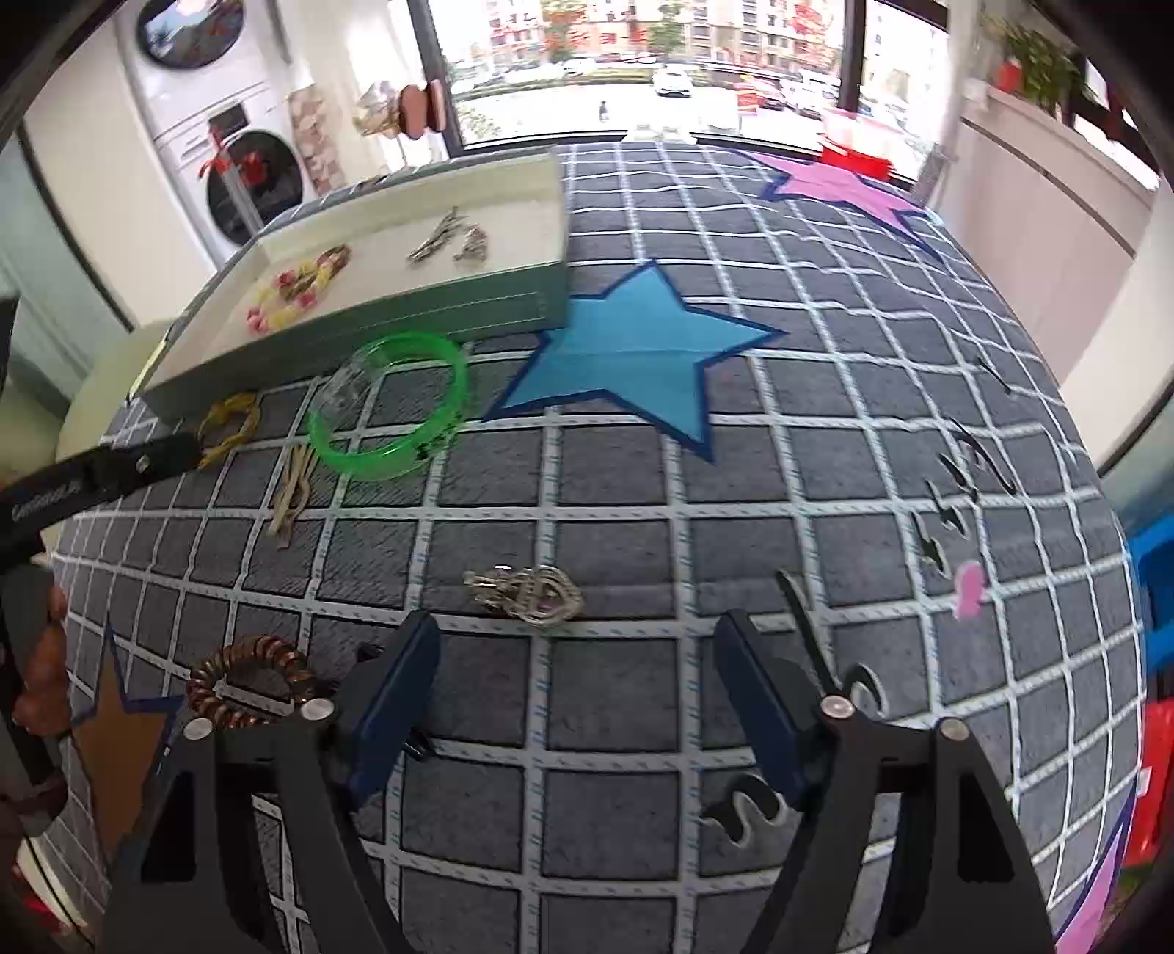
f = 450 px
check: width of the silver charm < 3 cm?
Yes
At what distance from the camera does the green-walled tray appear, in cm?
Approx. 17.7 cm
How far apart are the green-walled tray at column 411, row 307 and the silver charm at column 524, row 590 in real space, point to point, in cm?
Approx. 13.3 cm
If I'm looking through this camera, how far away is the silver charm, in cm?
Approx. 13.6 cm
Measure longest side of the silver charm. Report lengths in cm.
Approx. 3.4 cm
